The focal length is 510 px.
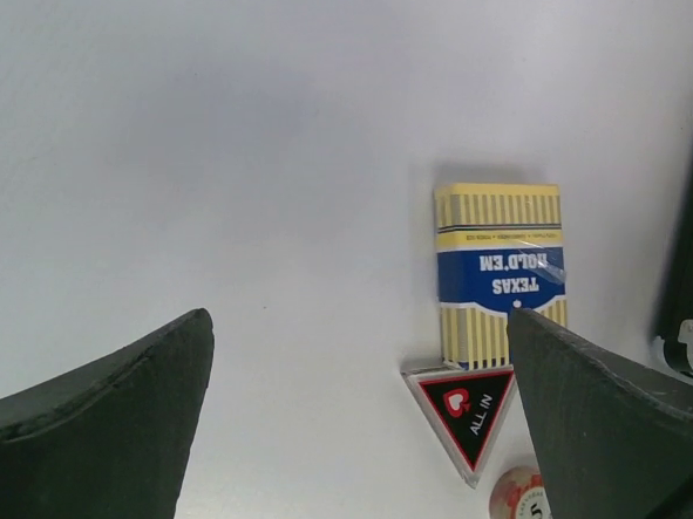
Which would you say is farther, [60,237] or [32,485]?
[60,237]

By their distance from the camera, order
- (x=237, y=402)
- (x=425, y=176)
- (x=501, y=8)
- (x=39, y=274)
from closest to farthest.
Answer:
(x=39, y=274), (x=237, y=402), (x=425, y=176), (x=501, y=8)

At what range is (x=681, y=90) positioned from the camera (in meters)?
0.323

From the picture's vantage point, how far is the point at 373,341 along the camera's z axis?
0.246 m

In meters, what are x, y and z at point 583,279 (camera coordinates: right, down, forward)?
(0.139, 0.012, 0.289)

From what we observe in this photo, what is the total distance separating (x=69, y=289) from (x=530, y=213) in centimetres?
21.4

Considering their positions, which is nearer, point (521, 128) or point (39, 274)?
point (39, 274)

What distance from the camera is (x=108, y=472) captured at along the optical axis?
90 millimetres

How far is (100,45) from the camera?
0.214 metres

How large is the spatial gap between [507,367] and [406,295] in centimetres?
6.7

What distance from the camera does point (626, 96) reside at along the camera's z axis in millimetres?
307

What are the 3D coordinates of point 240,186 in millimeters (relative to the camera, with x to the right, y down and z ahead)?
(-47, -33, 230)

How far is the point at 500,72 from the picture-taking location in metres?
0.278

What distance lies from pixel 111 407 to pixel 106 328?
5.17 inches

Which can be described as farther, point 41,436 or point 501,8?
point 501,8

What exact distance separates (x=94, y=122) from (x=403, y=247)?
0.489 feet

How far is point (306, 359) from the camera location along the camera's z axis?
0.772 ft

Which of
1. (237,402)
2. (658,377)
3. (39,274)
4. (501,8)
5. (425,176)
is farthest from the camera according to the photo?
(501,8)

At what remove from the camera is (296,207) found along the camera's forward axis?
0.779 feet

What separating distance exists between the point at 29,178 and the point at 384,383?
0.177 metres

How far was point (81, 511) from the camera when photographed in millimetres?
82

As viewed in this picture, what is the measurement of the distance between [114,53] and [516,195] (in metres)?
0.196

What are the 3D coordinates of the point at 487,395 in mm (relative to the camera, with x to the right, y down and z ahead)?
(73, 71, 258)
